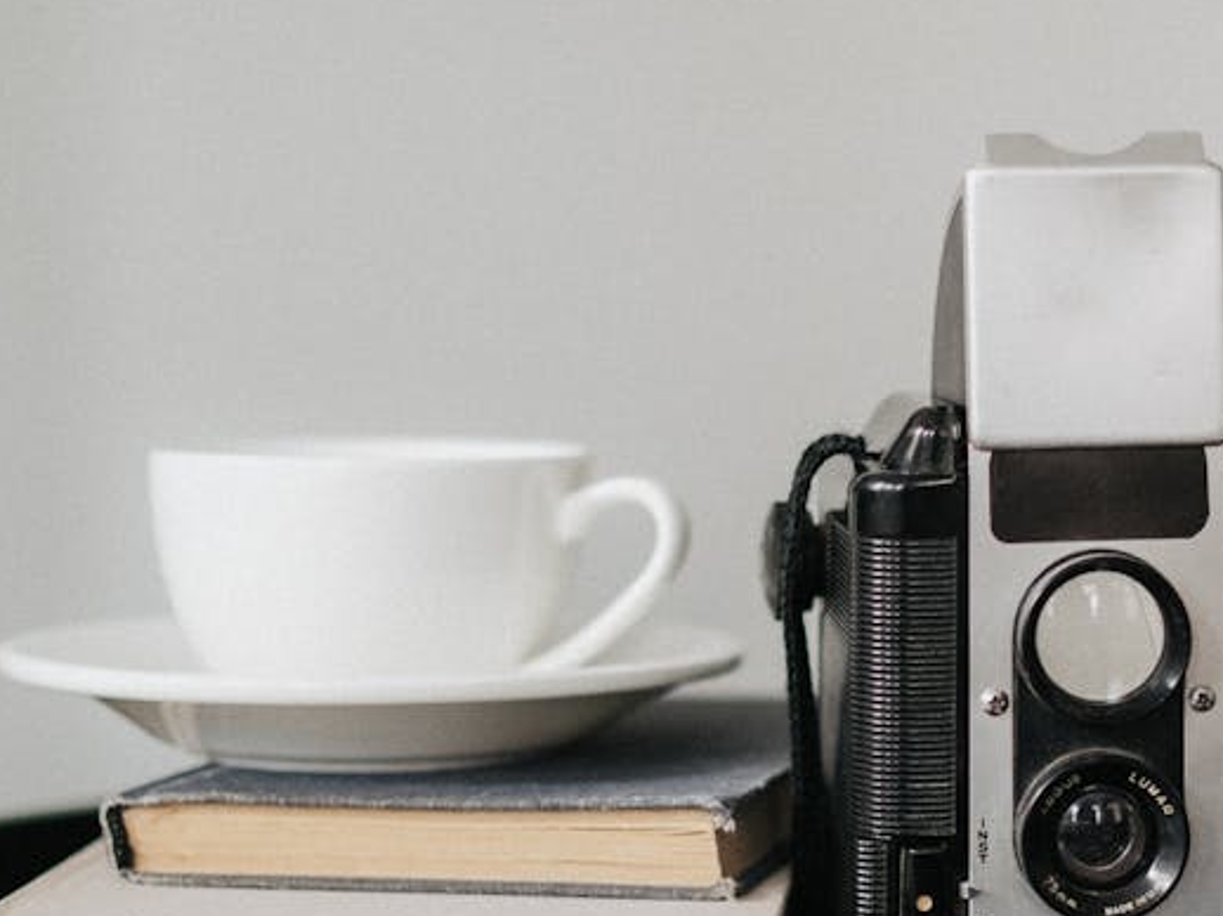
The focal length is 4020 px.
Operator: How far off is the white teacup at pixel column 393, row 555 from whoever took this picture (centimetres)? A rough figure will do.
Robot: 75 cm from the camera.
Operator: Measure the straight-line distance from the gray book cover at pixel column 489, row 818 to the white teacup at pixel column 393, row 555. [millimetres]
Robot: It's about 64 mm.
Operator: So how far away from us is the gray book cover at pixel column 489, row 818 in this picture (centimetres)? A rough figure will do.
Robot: Roughly 71 cm from the viewpoint.
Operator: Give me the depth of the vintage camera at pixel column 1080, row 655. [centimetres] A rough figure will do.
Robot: Approximately 67 cm.
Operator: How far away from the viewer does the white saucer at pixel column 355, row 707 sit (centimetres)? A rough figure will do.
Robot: Its depth is about 74 cm.
